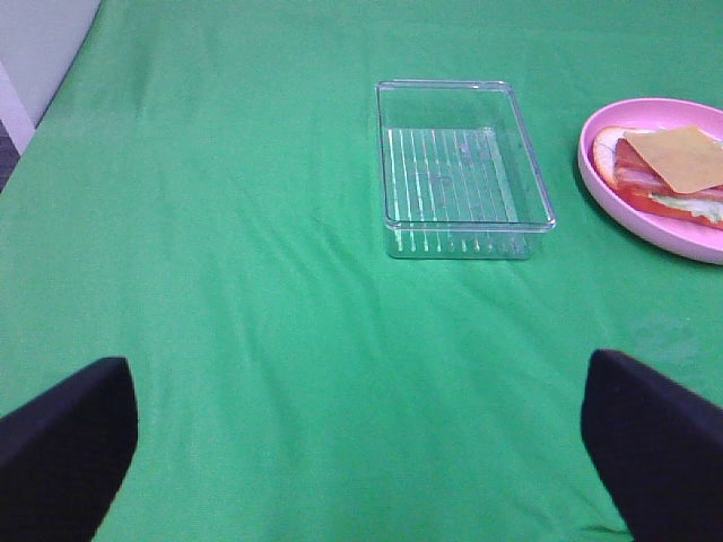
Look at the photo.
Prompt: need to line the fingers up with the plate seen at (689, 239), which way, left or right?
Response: right

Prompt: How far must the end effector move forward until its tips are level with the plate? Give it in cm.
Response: 32.2

